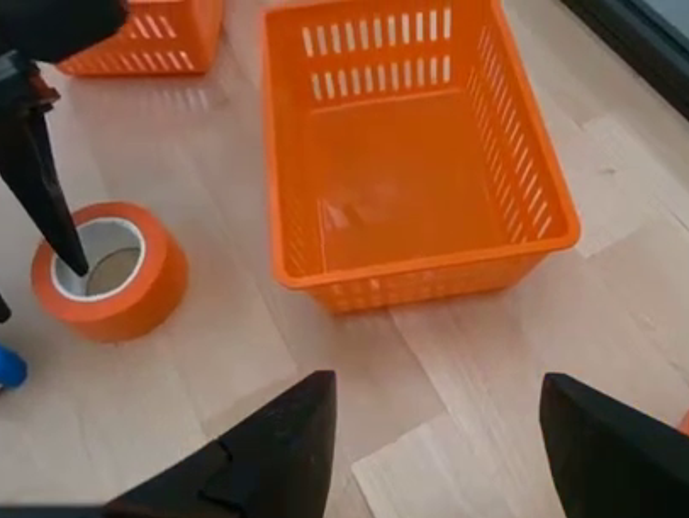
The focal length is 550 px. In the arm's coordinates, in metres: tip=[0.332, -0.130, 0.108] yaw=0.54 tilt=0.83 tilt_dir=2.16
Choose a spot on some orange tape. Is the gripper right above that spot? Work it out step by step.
Orange tape: pixel (114, 315)
Spot straight below the gripper: (437, 490)
Offset right in the image ≈ -0.134 m
Offset up in the image ≈ 0.068 m
Image right, in the arm's axes = (cos(yaw), sin(yaw)) = (cos(0.54), sin(0.54)) = (0.858, 0.514)
Image up, in the arm's axes = (-sin(yaw), cos(yaw)) = (-0.514, 0.858)
Move = offset right × image right + offset up × image up = -0.134 × (0.858, 0.514) + 0.068 × (-0.514, 0.858) = (-0.150, -0.011) m
New position = tip + move = (0.332, -0.130) + (-0.150, -0.011) = (0.182, -0.141) m
Distance to move = √((-0.150)² + (-0.011)²) = 0.150 m
Lined up (within 0.02 m)? 0.150 ≥ 0.02, so no
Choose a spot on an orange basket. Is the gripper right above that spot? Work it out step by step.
Orange basket: pixel (423, 211)
Spot straight below the gripper: (437, 490)
Offset right in the image ≈ -0.003 m
Offset up in the image ≈ 0.133 m
Image right, in the arm's axes = (cos(yaw), sin(yaw)) = (cos(0.54), sin(0.54)) = (0.858, 0.514)
Image up, in the arm's axes = (-sin(yaw), cos(yaw)) = (-0.514, 0.858)
Move = offset right × image right + offset up × image up = -0.003 × (0.858, 0.514) + 0.133 × (-0.514, 0.858) = (-0.071, 0.113) m
New position = tip + move = (0.332, -0.130) + (-0.071, 0.113) = (0.261, -0.017) m
Distance to move = √((-0.071)² + 0.113²) = 0.133 m
Lined up (within 0.02 m)? 0.133 ≥ 0.02, so no
